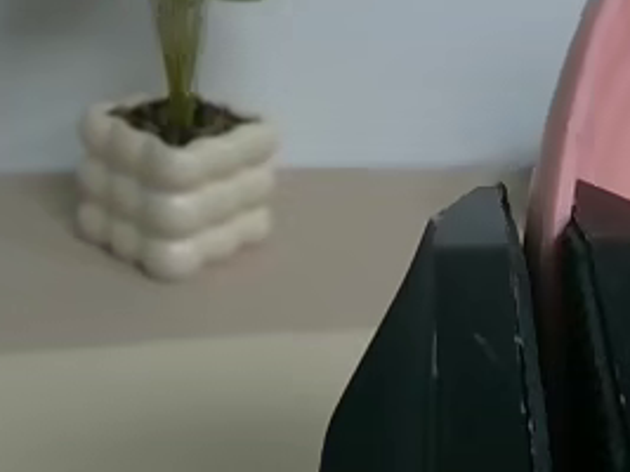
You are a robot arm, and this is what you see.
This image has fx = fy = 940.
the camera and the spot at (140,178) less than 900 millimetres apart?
yes
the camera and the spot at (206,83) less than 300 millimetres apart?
no
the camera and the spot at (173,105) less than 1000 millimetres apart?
yes
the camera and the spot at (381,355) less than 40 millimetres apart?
no
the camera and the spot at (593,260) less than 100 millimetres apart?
yes
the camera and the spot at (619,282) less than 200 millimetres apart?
yes
